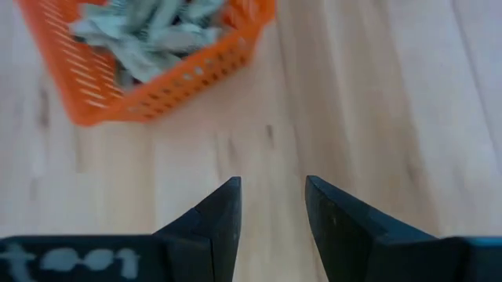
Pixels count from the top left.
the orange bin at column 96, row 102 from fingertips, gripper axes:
Left by 3.8in; up by 1.2in; forward by 1.6in
